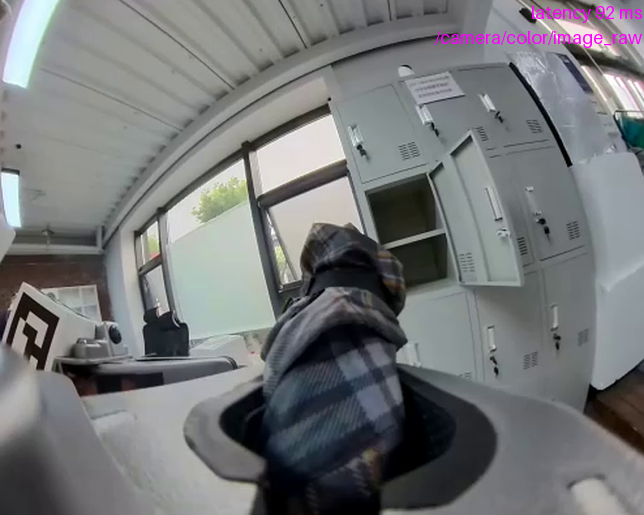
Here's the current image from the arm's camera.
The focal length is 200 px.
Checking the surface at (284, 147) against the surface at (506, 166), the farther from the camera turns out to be the surface at (284, 147).
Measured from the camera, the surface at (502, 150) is 53.5 cm away.
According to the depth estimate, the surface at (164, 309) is 249.3 cm from the camera.
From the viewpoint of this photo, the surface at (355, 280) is 11.2 cm away.
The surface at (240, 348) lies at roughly 130.5 cm from the camera.
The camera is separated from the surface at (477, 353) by 55.8 cm.
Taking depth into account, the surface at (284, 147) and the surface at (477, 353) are 212.9 cm apart.
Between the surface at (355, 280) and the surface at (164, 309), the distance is 346.0 cm.
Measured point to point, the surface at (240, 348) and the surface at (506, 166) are 181.3 cm apart.
